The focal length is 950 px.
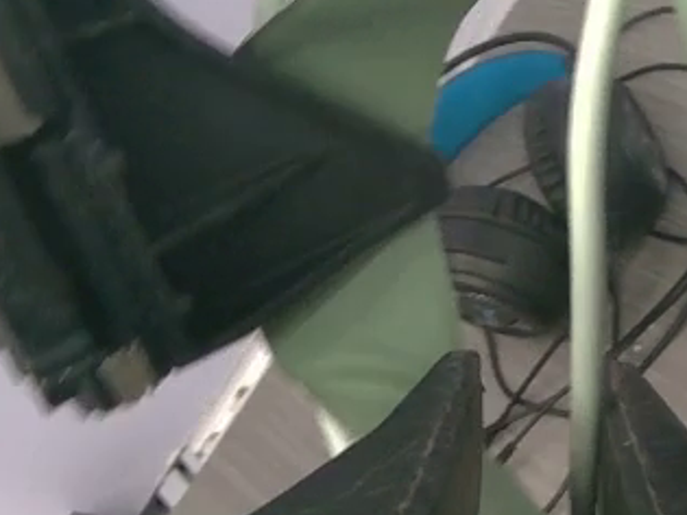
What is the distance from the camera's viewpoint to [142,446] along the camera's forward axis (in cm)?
77.7

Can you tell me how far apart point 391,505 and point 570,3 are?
0.622 m

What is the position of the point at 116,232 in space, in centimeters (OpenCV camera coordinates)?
(-3.7, -0.4, 17.2)

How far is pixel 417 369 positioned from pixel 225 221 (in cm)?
5.4

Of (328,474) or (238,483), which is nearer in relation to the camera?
(328,474)

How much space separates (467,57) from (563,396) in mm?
249

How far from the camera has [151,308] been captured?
0.580 ft

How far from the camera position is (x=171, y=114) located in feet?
0.603

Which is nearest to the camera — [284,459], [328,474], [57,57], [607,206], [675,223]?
[328,474]

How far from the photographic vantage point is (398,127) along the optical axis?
0.216 metres

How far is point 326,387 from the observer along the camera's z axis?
0.671 feet

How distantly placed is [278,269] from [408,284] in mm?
34

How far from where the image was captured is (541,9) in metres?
0.671

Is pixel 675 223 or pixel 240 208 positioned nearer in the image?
pixel 240 208

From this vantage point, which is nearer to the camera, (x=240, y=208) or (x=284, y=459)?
(x=240, y=208)

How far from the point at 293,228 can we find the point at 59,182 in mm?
49

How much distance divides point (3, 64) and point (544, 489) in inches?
16.63

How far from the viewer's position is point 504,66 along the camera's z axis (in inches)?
24.23

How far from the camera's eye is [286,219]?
7.86 inches

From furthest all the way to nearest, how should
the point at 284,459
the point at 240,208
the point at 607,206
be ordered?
the point at 284,459, the point at 607,206, the point at 240,208

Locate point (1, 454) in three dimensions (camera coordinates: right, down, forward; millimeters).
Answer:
(-230, 137, 717)

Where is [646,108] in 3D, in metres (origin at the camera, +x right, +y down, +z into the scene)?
(0.191, -0.095, 0.575)

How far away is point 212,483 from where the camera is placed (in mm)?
689
